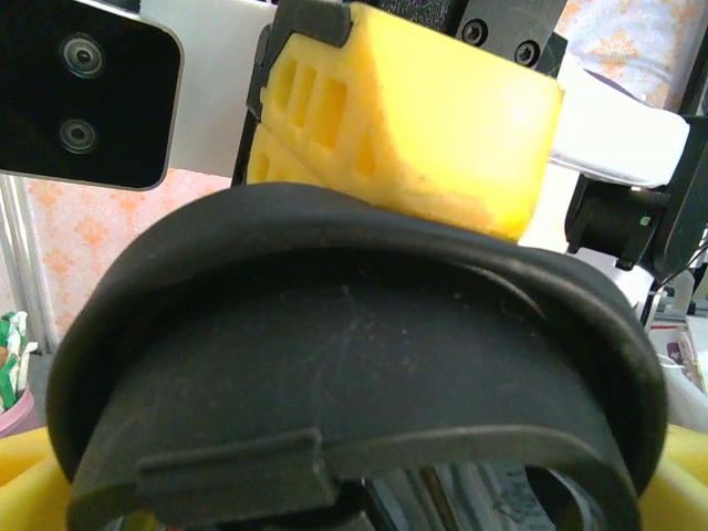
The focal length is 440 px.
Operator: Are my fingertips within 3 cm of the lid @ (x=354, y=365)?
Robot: No
